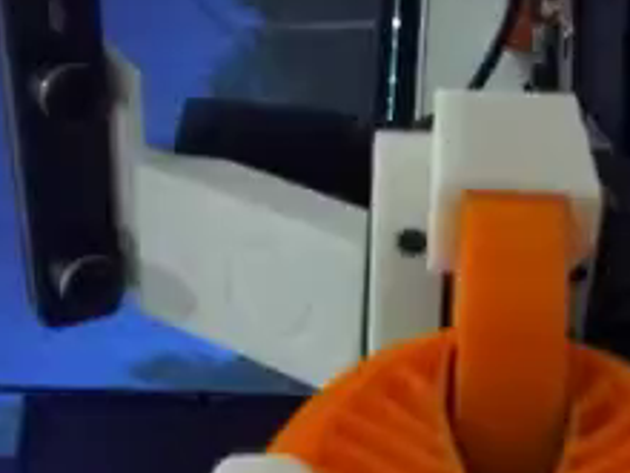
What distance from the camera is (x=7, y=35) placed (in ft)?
1.025

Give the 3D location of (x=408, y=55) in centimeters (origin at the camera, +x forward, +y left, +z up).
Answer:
(253.9, -22.7, 43.2)

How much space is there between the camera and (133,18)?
107.51 inches

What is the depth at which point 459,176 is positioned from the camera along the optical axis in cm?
21.2

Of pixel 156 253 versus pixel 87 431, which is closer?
pixel 156 253

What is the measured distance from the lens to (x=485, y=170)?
0.212 metres

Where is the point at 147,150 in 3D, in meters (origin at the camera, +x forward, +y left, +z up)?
(0.331, 0.049, 0.026)

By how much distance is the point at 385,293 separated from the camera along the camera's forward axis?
268 mm

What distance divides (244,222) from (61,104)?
0.201ft

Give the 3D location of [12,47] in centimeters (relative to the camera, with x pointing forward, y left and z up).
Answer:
(31.3, 8.2, 5.2)

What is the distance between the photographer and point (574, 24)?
1.190 metres

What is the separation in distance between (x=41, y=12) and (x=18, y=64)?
0.053 ft

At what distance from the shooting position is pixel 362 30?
2635 millimetres

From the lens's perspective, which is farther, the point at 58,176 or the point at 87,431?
the point at 87,431

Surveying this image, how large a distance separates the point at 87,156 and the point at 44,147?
0.012 m

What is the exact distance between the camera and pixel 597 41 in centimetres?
103.6

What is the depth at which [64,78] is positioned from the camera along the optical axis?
12.37 inches

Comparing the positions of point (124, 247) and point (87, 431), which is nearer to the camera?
point (124, 247)

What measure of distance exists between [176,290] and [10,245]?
2.369 m

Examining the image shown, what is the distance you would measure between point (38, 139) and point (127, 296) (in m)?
0.058
